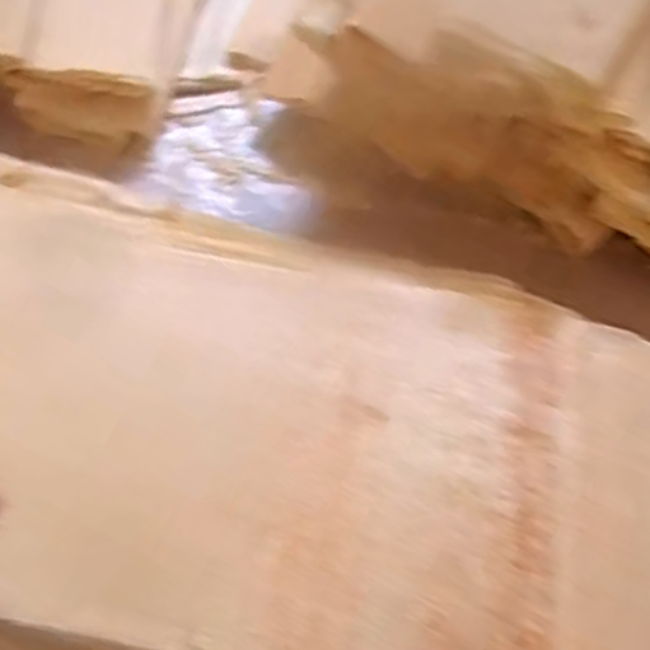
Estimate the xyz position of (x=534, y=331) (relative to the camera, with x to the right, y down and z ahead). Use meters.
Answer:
(0.128, 0.010, 0.491)

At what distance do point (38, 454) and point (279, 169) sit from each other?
1.040 ft

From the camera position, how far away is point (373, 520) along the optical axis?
1.311 ft

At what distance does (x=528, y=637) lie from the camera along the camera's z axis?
37.6 cm

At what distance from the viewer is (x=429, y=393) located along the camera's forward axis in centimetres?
45.2

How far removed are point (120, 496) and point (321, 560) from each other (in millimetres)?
122

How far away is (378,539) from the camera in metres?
0.39

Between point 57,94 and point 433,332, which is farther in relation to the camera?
point 57,94

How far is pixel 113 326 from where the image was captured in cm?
44.0

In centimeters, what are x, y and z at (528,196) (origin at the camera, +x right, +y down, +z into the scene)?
(13.8, -8.3, 57.1)

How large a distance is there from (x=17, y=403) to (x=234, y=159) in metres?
0.29

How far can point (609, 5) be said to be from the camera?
500mm

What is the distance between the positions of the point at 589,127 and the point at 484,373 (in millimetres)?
176

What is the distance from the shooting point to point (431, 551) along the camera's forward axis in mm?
396

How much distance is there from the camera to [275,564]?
379 mm

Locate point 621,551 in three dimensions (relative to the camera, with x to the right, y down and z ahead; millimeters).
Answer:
(165, 133, 424)

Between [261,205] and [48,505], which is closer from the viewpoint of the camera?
[48,505]

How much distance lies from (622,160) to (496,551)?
0.920ft

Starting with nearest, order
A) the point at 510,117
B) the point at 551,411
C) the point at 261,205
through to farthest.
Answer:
the point at 551,411 < the point at 510,117 < the point at 261,205

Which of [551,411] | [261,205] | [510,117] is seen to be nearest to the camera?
[551,411]

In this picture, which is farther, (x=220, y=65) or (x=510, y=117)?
(x=220, y=65)

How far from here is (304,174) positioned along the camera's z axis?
0.60m

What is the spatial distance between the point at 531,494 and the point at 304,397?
5.54 inches
